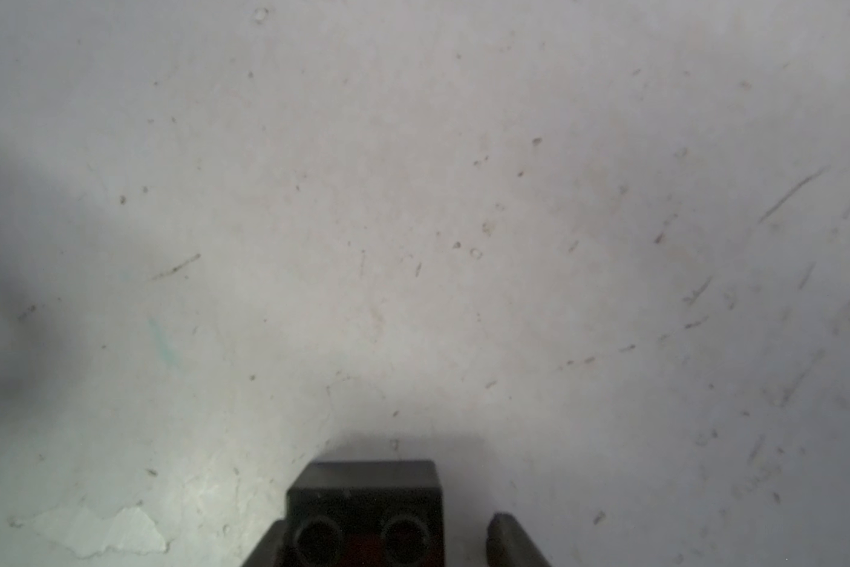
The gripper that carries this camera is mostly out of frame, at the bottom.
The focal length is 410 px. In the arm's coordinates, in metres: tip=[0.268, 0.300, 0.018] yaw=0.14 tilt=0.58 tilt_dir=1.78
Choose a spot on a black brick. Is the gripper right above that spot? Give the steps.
Black brick: pixel (366, 520)
Going straight down, the gripper lands at: (390, 541)
Gap right in the picture ≈ -0.004 m
Gap up in the picture ≈ 0.011 m
Picture right, in the arm's axes = (cos(yaw), sin(yaw)) = (cos(0.14), sin(0.14)) = (0.990, 0.140)
Picture up, in the arm's axes = (-sin(yaw), cos(yaw)) = (-0.140, 0.990)
Move = gap right · picture right + gap up · picture up = -0.004 · (0.990, 0.140) + 0.011 · (-0.140, 0.990) = (-0.005, 0.010) m
Target = tip + move = (0.268, 0.300) + (-0.005, 0.010) = (0.263, 0.310) m
Length of the move = √((-0.005)² + 0.010²) = 0.011 m
Lined up (within 0.02 m)? 0.011 < 0.02, so yes
